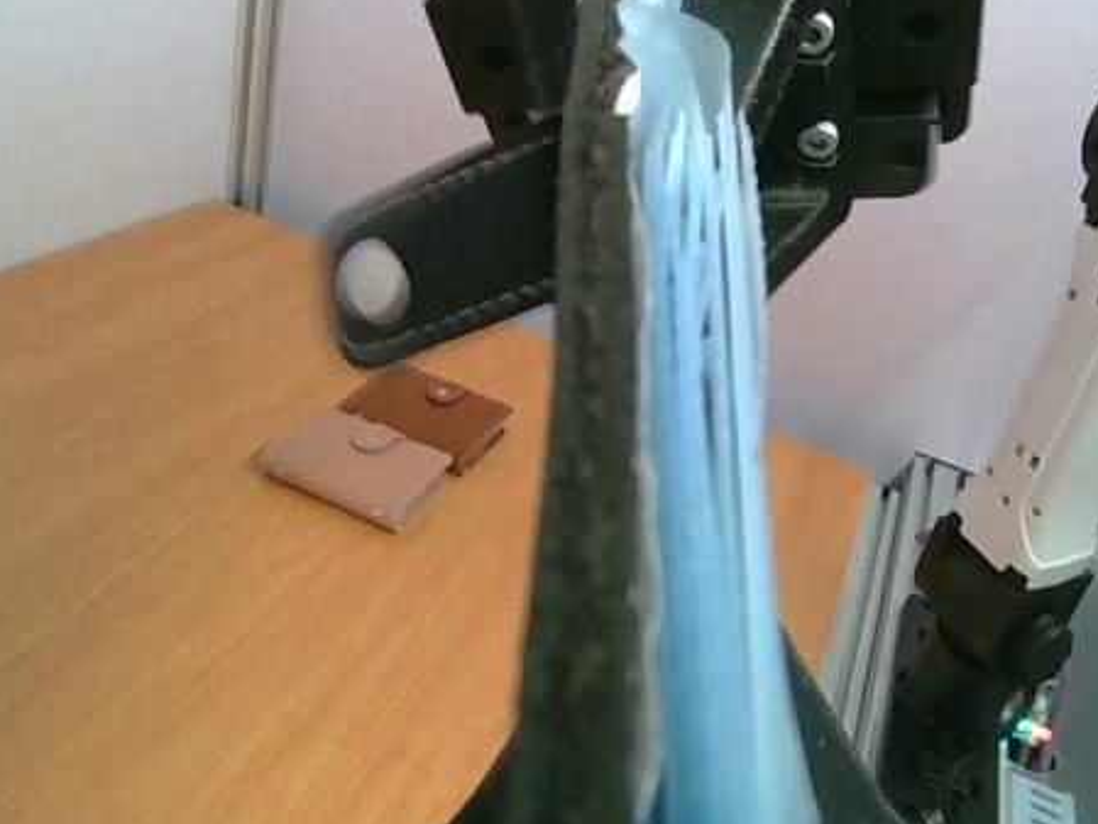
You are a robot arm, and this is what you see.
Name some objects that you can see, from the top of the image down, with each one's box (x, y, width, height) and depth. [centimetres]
brown leather wallet: [342, 364, 169, 110]; 71.5 cm
brown leather wallet: [254, 408, 196, 123]; 64.2 cm

